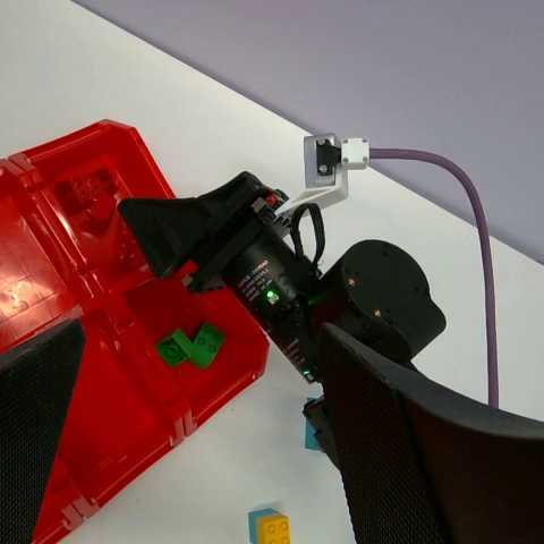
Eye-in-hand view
- Is the green brick seen at x=209, y=340 less than 20 centimetres away from the gripper tips or not?
- No.
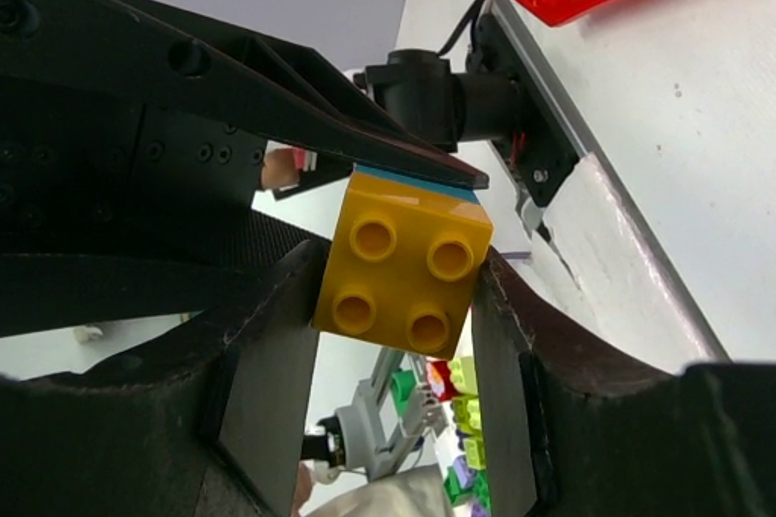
- Is the yellow lego seen at x=413, y=240 less than 1 centimetre away from the gripper tips or not?
- No.
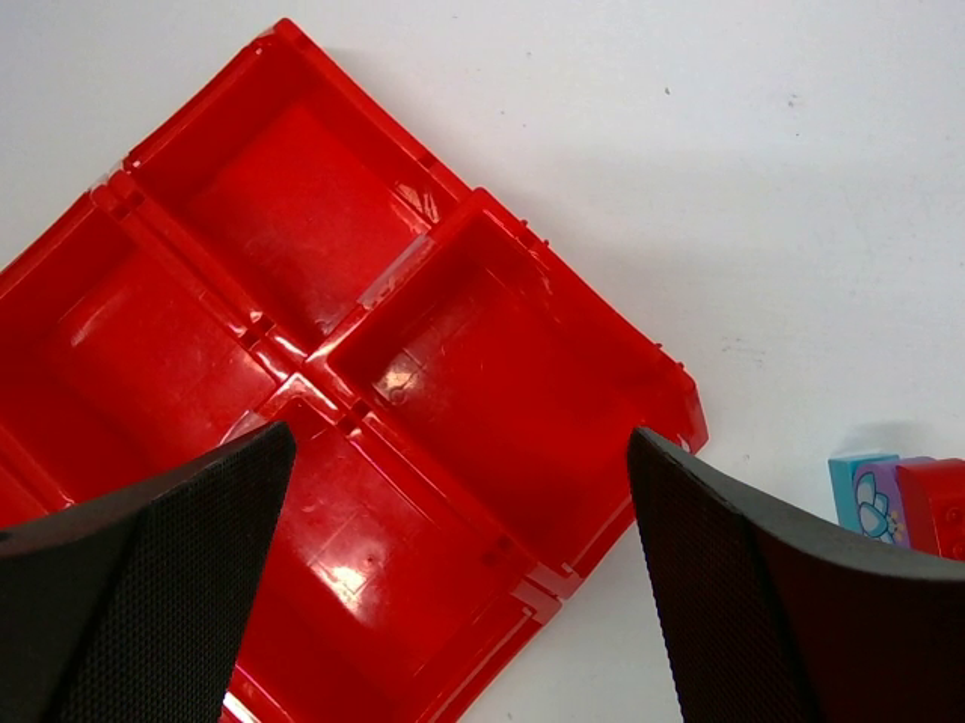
- Is the red tray seen at x=279, y=262 less than 50 centimetres away from the gripper tips or not?
- Yes.
